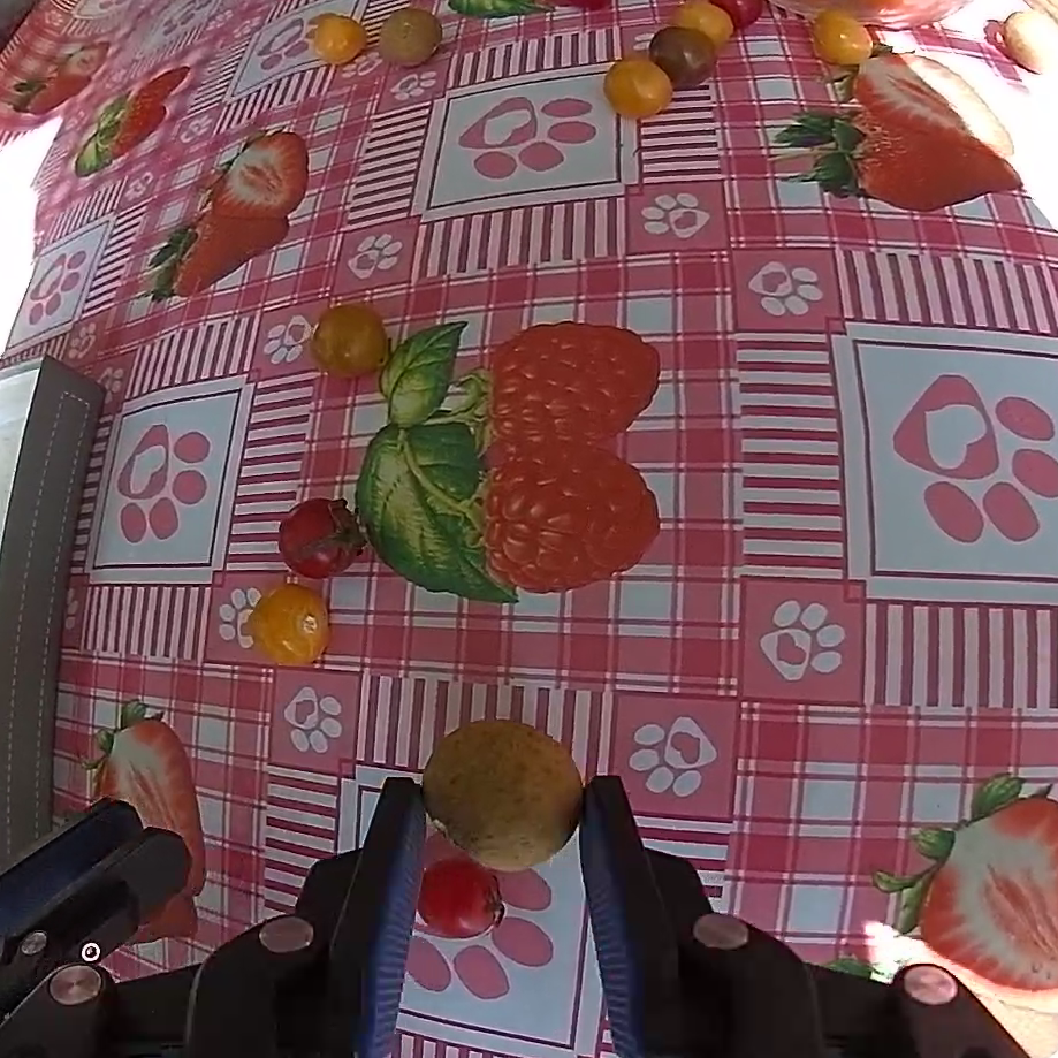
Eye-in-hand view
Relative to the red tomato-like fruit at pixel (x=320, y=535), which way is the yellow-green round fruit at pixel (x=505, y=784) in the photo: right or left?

right

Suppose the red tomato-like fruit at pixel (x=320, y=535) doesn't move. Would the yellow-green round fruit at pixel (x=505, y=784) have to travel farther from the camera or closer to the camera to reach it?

farther

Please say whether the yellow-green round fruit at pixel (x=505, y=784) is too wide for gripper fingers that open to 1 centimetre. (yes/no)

Yes.

